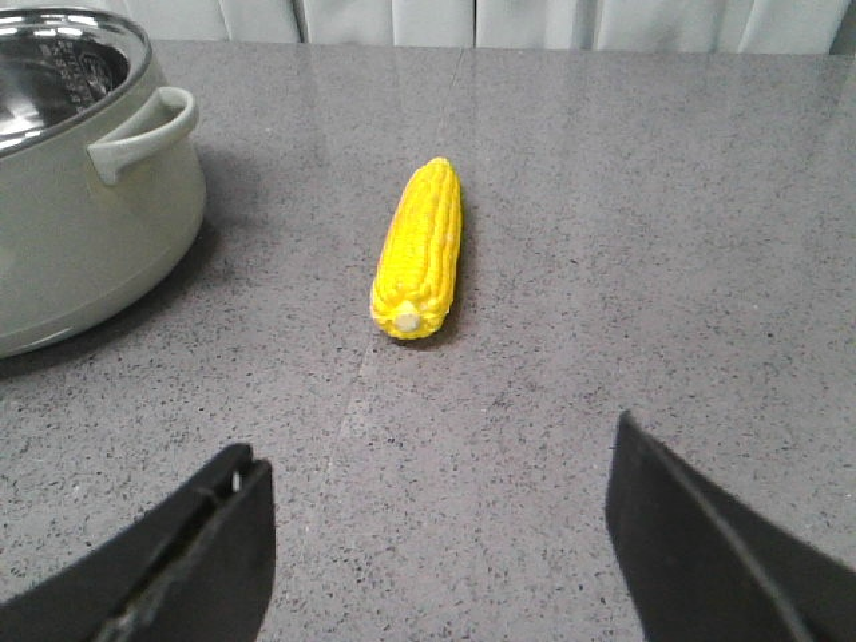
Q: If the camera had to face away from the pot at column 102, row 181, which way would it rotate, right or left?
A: Right
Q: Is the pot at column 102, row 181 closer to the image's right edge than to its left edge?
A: No
